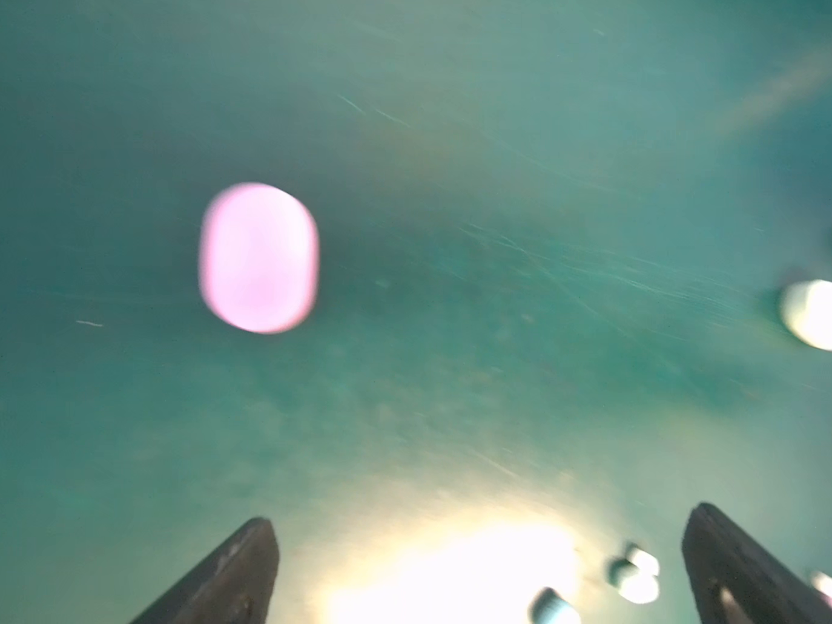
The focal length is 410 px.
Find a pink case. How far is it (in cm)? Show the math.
Pixel: (259, 259)
Edges: (255, 332), (263, 184)
Apparent span = √((263 − 255)² + (332 − 184)²) = 148 px
Real span ≈ 6.0 cm
Distance = focal length × real span / apparent span = 410 × 6.0 / 148 = 16.6 cm
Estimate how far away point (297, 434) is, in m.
0.192
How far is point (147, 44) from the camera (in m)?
0.187
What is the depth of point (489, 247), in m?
0.238
